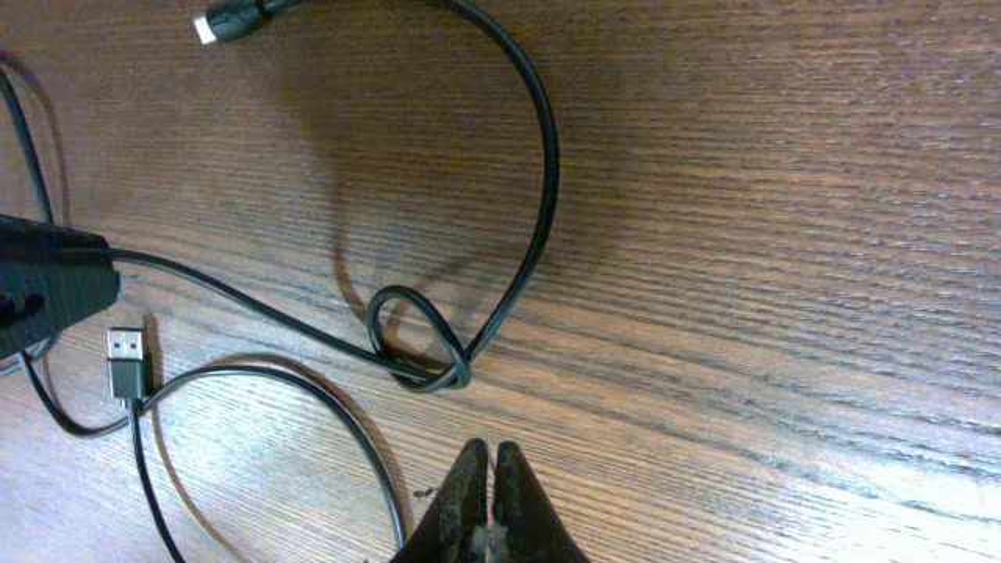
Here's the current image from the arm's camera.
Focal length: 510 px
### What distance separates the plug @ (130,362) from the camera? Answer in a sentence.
From the lens, the plug @ (130,362) is about 20.7cm away.

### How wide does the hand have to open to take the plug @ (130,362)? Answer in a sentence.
For the plug @ (130,362), the width is 1.7cm.

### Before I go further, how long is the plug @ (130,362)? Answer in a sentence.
The longest measurement of the plug @ (130,362) is around 3.0cm.

